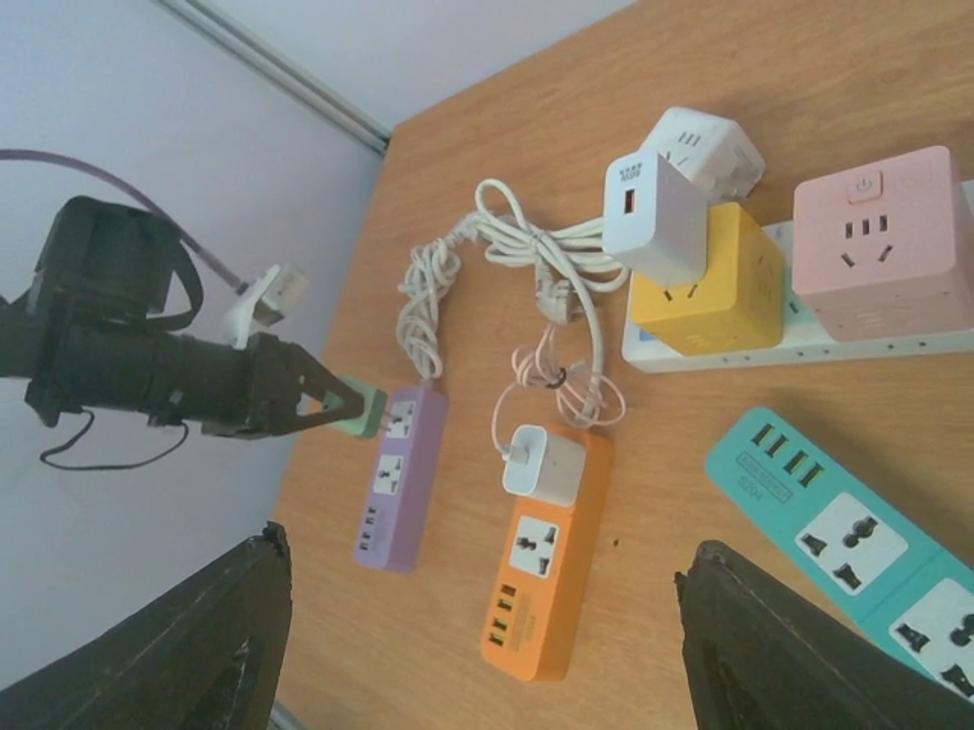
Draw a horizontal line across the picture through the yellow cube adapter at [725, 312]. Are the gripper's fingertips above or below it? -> Below.
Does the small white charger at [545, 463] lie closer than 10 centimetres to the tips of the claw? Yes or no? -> No.
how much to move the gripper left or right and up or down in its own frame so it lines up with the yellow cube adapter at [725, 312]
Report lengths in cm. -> Right by 11.4 centimetres, down by 3.2 centimetres.
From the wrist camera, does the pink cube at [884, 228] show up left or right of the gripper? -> Right.
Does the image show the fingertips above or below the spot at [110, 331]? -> Below.
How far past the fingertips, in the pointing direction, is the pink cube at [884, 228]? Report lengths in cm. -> Approximately 17.4 centimetres.
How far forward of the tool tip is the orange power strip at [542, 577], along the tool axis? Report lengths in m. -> Approximately 0.207 metres.
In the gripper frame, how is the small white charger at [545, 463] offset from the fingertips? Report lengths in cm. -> Right by 3.4 centimetres, down by 13.7 centimetres, forward by 22.2 centimetres.
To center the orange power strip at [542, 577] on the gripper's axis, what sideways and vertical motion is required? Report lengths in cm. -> Right by 3.5 centimetres, down by 21.3 centimetres.
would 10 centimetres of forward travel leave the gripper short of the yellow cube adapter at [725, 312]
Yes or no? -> Yes.
